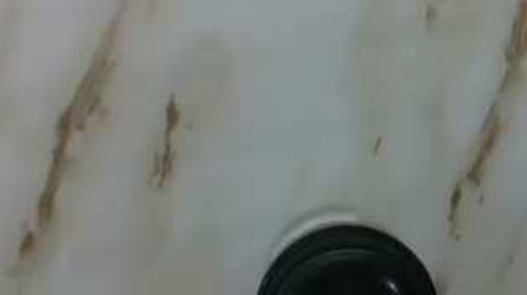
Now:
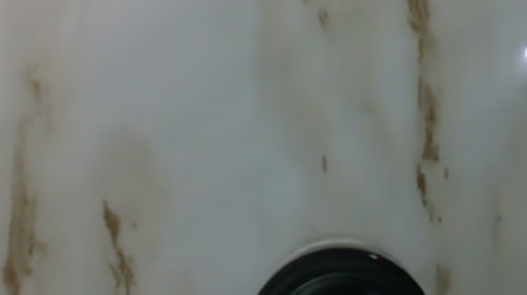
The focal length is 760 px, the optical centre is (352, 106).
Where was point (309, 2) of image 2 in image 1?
out of view
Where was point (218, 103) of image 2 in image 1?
[306, 51]
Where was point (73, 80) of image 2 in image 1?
out of view
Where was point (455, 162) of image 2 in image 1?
[492, 192]
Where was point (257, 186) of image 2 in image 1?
[310, 138]
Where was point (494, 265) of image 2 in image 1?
out of view
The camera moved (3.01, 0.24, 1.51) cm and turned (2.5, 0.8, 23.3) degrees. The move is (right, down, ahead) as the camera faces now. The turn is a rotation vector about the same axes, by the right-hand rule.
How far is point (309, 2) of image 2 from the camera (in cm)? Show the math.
In image 1: out of view, so can't triangulate
Depth by eye ≈ 37.4 cm
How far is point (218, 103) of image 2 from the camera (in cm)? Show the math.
In image 1: (306, 51)
Lens distortion: small
Without the rotation = (306, 51) rotated by (-2.5, -0.8, -23.3) degrees = (284, 108)
Disparity in x = 284 - 218 = 66 px
Pixels from centre = 284 - 352 = -68 px
Depth = (focal length · move right - pixels from centre · move ahead) / disparity = (760 · 3.01 - (-68) · 1.51) / 66 = (2287.6 - (-102.68)) / 66 = 2390.28 / 66 = 36.2 cm
